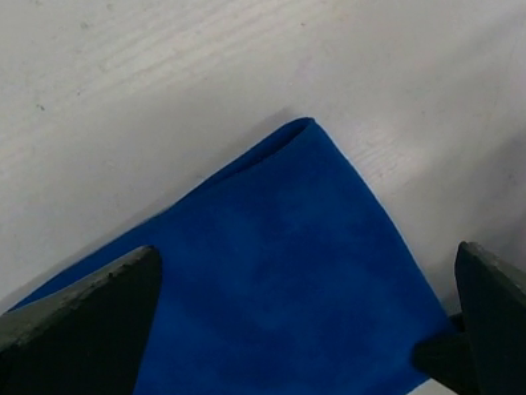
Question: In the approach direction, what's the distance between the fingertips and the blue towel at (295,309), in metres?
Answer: Roughly 0.039 m

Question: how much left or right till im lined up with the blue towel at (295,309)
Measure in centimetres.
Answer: 1.3 cm to the left

